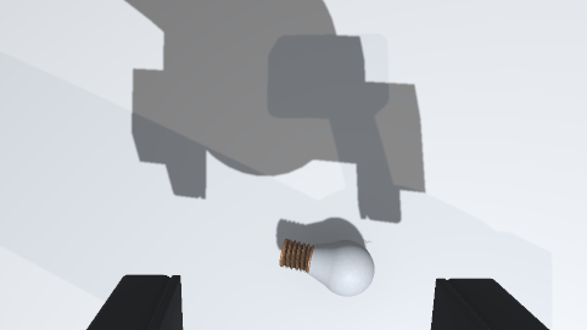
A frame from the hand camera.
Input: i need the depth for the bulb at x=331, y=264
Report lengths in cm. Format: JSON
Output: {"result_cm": 15.6}
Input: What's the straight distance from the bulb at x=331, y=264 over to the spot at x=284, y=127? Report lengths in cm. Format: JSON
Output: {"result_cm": 6.5}
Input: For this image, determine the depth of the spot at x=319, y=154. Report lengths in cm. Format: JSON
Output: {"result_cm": 18.3}
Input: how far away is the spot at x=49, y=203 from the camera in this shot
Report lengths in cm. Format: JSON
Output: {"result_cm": 19.6}
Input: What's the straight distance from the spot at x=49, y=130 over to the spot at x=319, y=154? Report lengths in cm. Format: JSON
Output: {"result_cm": 13.9}
